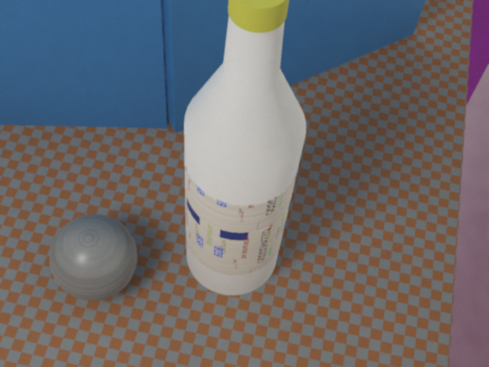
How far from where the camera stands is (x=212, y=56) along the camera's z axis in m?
0.604

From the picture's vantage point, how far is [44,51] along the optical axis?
58.2 centimetres

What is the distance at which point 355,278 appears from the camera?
0.609 m

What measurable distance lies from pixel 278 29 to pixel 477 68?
59.76 inches

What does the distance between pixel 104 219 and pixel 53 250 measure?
43mm

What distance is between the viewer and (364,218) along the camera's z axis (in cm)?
63.9

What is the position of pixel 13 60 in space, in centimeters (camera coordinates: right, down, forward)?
(-18.7, -9.9, 59.1)

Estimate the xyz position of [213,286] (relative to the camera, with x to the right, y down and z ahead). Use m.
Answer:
(-0.025, 0.082, 0.586)

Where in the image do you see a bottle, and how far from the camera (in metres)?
(242, 154), 0.427 metres

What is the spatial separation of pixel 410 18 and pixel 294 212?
0.783ft

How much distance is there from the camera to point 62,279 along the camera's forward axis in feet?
1.785

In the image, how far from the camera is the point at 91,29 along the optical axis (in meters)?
0.561

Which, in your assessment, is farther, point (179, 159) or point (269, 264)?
point (179, 159)

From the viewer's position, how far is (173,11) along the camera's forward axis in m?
0.538

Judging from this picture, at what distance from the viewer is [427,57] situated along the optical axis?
739 mm

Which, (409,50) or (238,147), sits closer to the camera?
(238,147)

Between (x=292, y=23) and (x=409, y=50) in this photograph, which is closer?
(x=292, y=23)

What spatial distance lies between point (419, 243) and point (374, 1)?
0.728 ft
